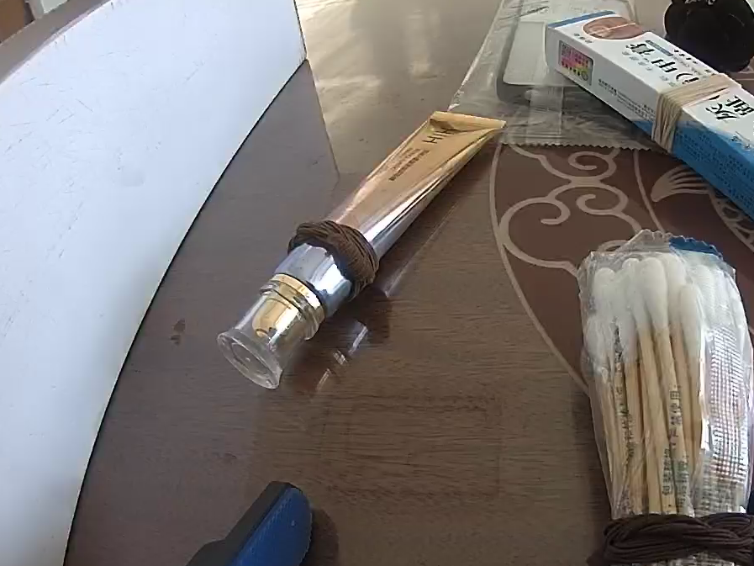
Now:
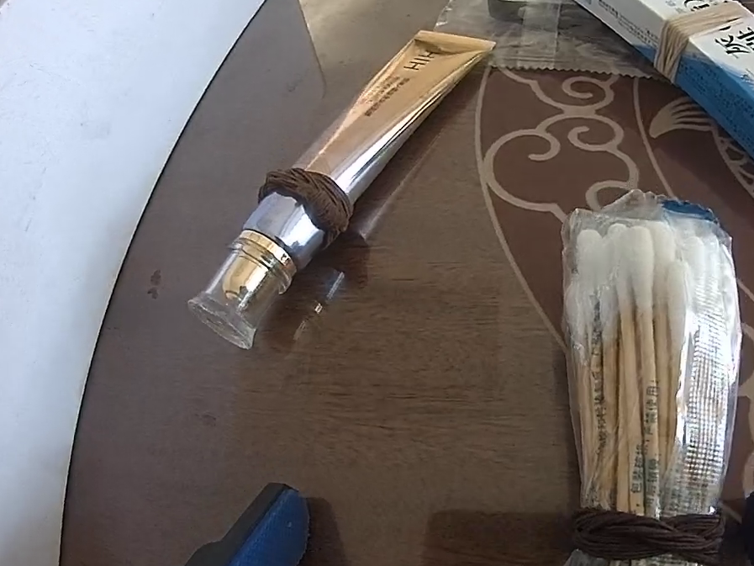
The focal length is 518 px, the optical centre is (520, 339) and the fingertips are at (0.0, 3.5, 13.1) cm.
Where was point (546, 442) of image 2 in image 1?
[570, 475]
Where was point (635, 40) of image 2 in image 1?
[633, 116]
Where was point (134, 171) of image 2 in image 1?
[162, 227]
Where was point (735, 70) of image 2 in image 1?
[726, 133]
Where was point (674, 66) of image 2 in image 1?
[670, 135]
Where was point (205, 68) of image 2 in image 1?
[230, 141]
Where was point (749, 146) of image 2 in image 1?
[743, 204]
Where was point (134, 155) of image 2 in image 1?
[163, 210]
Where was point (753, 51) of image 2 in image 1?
[741, 116]
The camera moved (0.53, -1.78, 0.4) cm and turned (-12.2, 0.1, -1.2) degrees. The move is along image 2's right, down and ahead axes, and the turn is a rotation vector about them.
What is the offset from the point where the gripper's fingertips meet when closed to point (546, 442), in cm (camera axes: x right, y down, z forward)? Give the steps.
Match in image 1: (570, 475)
Lens distortion: small
Corrected for the turn = (570, 475) rotated by (12.2, -0.1, 1.2) degrees = (566, 363)
Parallax in y = 363 - 442 = -79 px
Pixels from centre = 363 - 339 = 24 px
Depth = (focal length * move down - pixels from centre * move ahead) / parallax = (518 * (-1.78) - 24 * 0.4) / (-79) = (-922.04 - 9.6) / (-79) = -931.64 / (-79) = 11.8 cm
Right of the camera = (x - centre x) * depth / focal length = (546 - 520) * 11.8 / 518 = 0.6 cm
Down from the camera = (y - centre y) * depth / focal length = (442 - 339) * 11.8 / 518 = 2.3 cm
From the fingertips = (right, down, depth) - fingertips = (0.6, 2.3, 11.8) - (0.0, 3.5, 13.1) = (0.6, -1.2, -1.3) cm
Between the fingers? maybe
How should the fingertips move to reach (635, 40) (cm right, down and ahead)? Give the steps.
Match in image 1: (633, 116)
Lens distortion: too large to triangulate
Depth by eye: about 16.6 cm
Right of the camera: about 4.3 cm
Down from the camera: about -11.1 cm
From the fingertips = (right, down, depth) - fingertips = (4.3, -11.1, 16.6) - (0.0, 3.5, 13.1) = (4.3, -14.6, 3.5) cm
Between the fingers? no
